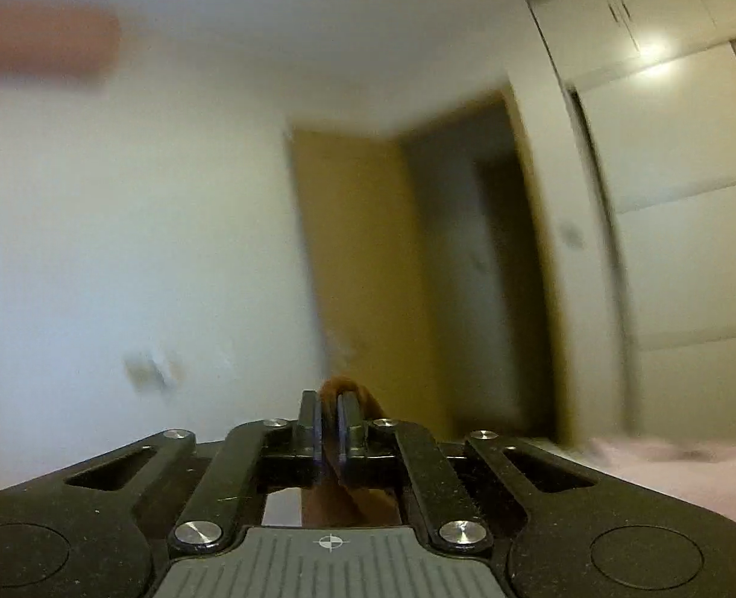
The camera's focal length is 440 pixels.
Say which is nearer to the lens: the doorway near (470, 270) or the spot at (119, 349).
The spot at (119, 349).

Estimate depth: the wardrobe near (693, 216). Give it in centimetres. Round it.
152 cm.

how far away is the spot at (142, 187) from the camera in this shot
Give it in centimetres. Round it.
158 cm.

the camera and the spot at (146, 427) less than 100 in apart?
Yes.

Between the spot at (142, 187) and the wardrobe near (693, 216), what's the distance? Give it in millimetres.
2250 mm.

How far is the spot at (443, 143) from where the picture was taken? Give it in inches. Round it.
94 in.

